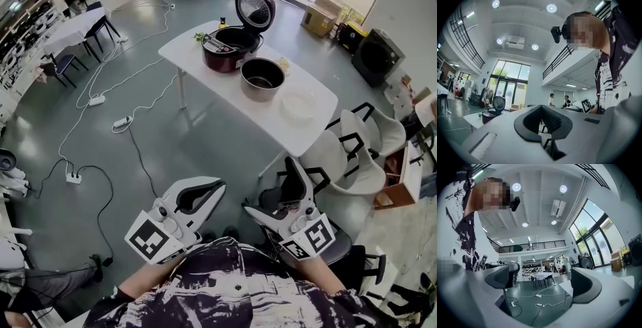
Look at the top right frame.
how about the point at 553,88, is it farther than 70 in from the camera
yep
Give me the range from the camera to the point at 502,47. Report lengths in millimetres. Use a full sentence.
Looking through the camera, the point at 502,47 is about 3241 mm away.
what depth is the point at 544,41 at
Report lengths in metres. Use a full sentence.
The range from the camera to the point at 544,41 is 3.510 m.
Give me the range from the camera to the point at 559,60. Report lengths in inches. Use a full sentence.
From the viewpoint of this photo, the point at 559,60 is 96.3 in away.
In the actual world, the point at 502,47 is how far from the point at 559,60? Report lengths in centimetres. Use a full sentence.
The point at 502,47 and the point at 559,60 sit about 503.9 cm from each other.
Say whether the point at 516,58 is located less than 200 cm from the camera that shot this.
nope
